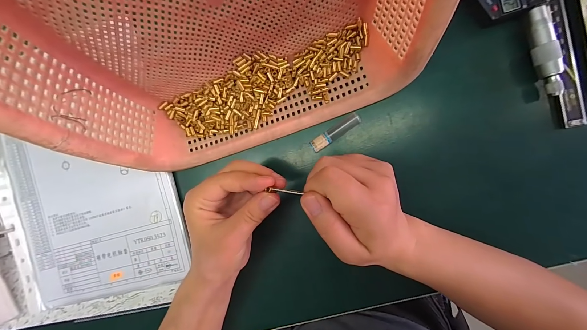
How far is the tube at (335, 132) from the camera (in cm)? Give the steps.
Edge pixels: (312, 148), (359, 116)
Real size ≈ 5.8 cm
Size in pixels = √((359 - 312)² + (148 - 116)²) = 57 px
Focal length ≈ 250 px
Depth = focal length × real size / size in pixels = 250 × 5.8 / 57 = 25.4 cm
